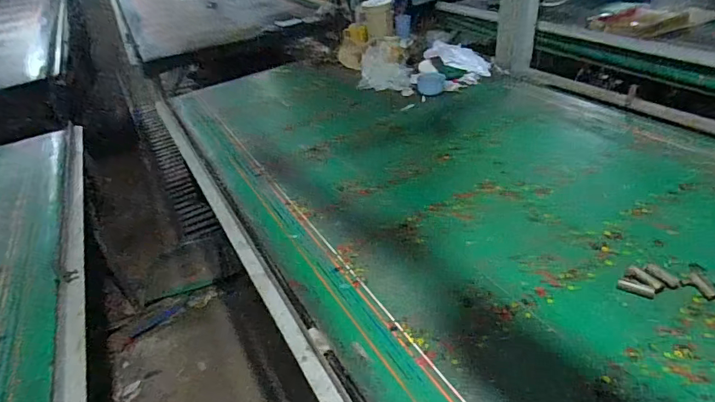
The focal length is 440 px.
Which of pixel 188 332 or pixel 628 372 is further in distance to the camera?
pixel 188 332

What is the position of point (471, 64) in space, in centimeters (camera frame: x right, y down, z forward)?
(44.7, -53.3, 171.1)

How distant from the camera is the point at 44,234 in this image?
1237 mm

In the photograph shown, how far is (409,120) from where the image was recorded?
1492mm

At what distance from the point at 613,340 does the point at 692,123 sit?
0.85 metres

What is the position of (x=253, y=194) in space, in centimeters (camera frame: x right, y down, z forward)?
(-28.4, -1.8, 120.4)

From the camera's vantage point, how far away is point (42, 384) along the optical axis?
79.3 centimetres

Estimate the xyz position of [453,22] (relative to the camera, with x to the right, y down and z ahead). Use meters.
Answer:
(0.569, -1.057, 2.593)

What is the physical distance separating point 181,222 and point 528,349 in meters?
2.01

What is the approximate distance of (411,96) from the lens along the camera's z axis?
63.01 inches

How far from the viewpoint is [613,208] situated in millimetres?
989

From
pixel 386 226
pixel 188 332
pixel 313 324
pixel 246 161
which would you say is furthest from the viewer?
pixel 188 332

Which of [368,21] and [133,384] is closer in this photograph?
[133,384]

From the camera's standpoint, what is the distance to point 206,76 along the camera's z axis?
8.020ft

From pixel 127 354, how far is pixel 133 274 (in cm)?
52.9

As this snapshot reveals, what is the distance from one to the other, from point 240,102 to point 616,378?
59.94 inches

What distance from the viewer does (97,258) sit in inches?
78.69

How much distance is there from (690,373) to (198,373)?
165.4 cm

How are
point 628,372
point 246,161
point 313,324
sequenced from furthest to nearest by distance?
point 246,161 > point 313,324 > point 628,372

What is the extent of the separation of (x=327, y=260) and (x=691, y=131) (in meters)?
1.09

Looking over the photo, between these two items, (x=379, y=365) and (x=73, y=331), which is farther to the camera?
(x=73, y=331)

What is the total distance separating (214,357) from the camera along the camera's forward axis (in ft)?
5.95

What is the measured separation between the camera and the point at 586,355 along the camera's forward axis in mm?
698
